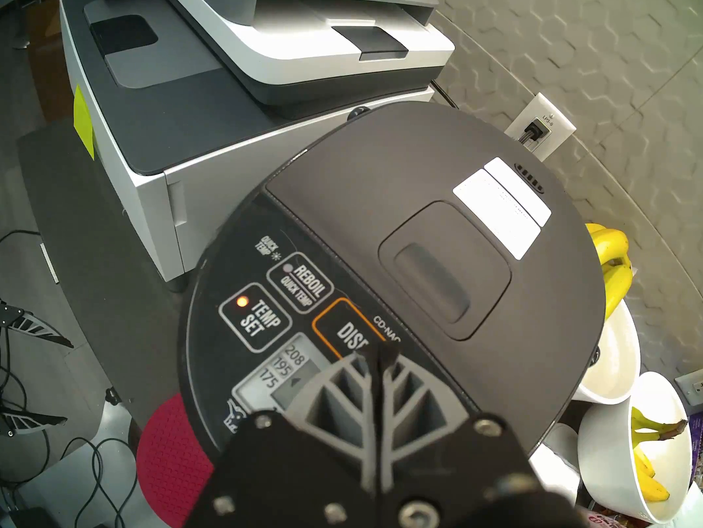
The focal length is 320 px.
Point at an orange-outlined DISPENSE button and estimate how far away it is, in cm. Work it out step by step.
Position in the image: (340, 324)
Endpoints: (329, 347), (363, 315)
Size in the image = sqrt((363 - 329)^2 + (347 - 315)^2) = 47 px
Physical size: about 1.8 cm
Depth = focal length * physical size / size in the image = 320 * 1.8 / 47 = 12.3 cm
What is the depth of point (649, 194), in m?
0.383
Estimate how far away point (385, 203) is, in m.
0.153
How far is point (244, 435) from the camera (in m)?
0.070
